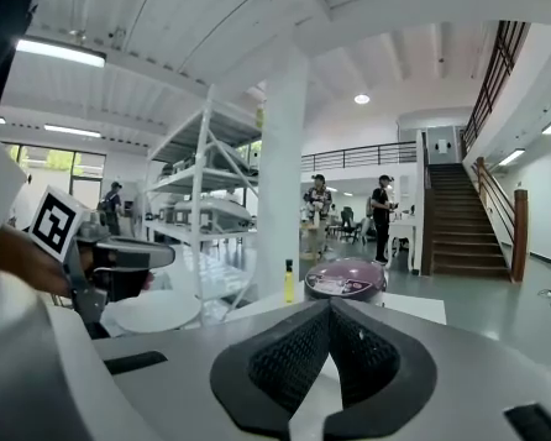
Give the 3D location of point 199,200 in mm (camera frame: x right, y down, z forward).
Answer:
(-464, -115, 1153)

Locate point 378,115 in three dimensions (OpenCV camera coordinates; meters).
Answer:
(3.888, -4.258, 5.968)

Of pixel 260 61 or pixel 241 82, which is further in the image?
pixel 241 82

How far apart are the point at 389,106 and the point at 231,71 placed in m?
6.695

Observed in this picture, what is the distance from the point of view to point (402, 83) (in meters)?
5.074

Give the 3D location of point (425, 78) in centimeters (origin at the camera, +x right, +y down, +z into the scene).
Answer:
(525.5, -549.1, 435.6)

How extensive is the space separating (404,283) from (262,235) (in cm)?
198.1

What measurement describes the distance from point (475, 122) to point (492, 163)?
1.181 m

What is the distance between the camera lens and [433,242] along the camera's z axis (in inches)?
78.35

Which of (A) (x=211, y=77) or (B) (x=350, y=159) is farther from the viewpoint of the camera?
(B) (x=350, y=159)

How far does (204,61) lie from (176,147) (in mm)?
1075

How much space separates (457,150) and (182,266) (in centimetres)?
886.5

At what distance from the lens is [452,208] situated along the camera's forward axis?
2837mm

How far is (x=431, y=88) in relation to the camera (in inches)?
169.17

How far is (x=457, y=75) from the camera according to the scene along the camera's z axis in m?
3.402

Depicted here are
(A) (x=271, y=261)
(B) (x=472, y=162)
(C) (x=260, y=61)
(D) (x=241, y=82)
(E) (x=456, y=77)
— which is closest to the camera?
(A) (x=271, y=261)

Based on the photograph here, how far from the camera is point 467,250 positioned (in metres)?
1.937

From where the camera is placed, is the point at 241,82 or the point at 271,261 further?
the point at 241,82

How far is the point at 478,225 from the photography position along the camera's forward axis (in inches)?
82.89

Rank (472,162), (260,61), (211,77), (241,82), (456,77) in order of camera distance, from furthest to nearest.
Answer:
(456,77) > (472,162) > (211,77) > (241,82) > (260,61)

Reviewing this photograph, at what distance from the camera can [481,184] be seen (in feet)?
7.938

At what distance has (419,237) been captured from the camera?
213.4 cm

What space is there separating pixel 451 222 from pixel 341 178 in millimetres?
4815
